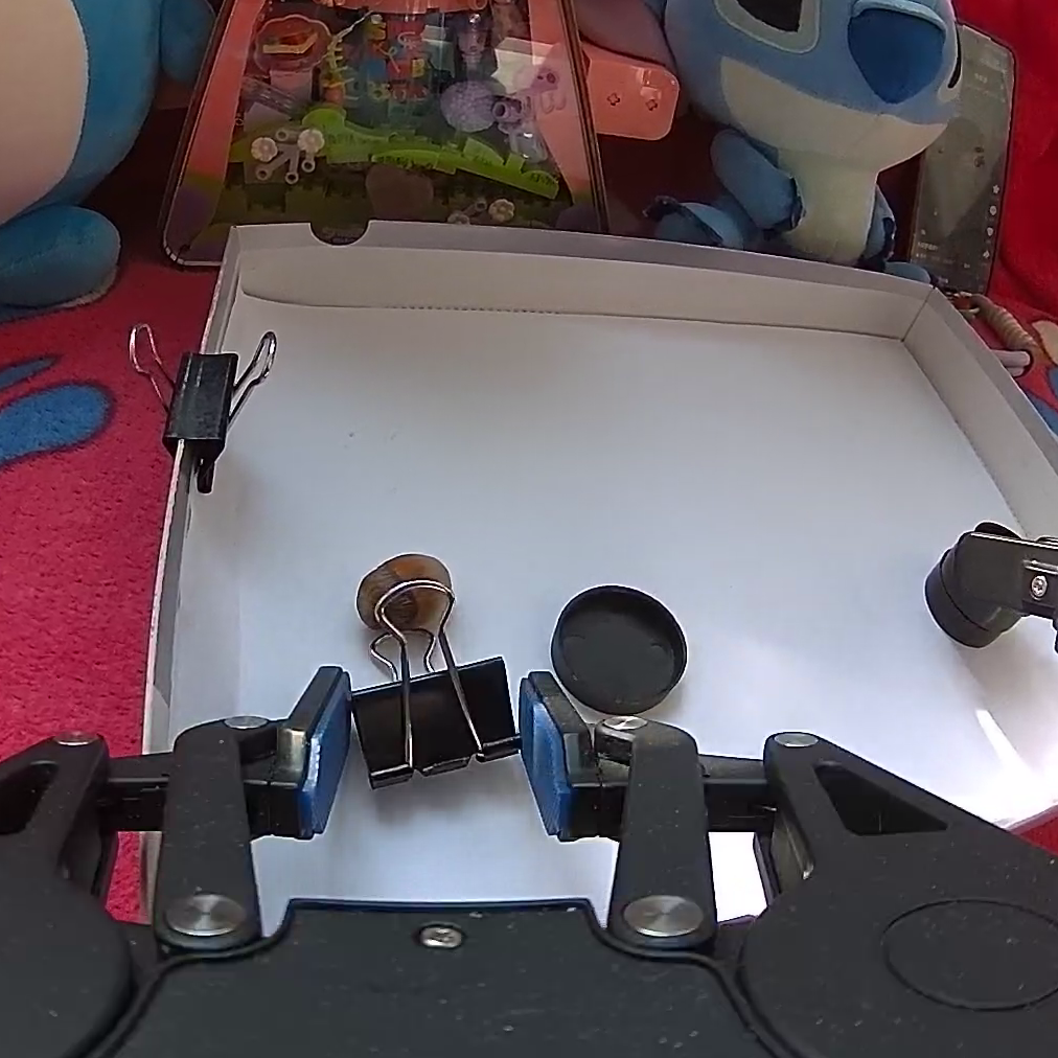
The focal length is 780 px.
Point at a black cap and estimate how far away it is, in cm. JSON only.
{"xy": [615, 650], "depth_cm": 18.7}
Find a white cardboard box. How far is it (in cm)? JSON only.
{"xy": [760, 442], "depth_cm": 25.4}
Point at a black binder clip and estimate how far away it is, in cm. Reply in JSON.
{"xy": [441, 720], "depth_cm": 15.1}
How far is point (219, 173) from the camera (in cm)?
27.4
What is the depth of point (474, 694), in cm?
15.3
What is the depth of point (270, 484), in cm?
21.5
